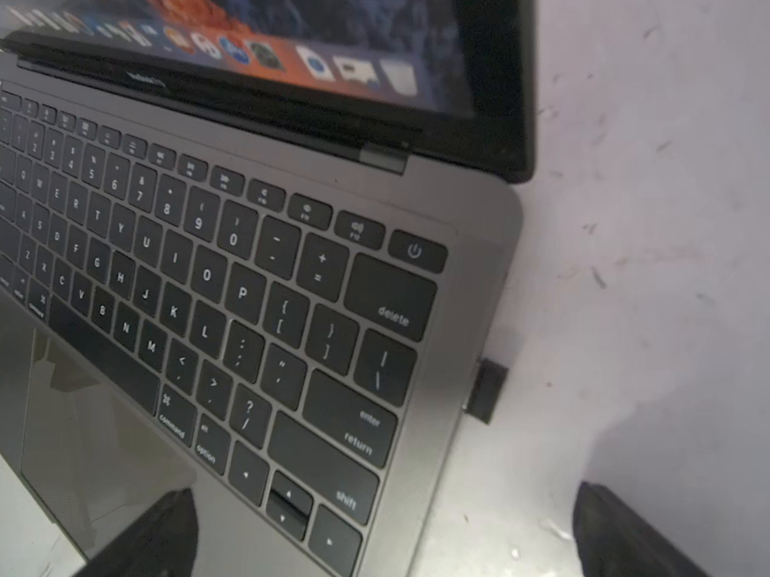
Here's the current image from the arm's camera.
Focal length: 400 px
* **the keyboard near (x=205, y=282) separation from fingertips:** 98 mm.
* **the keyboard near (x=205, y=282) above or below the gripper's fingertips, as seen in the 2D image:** Above.
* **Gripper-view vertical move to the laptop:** Up.
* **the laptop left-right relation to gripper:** Left.
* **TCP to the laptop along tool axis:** 81 mm.
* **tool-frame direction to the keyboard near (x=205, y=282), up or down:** Up.
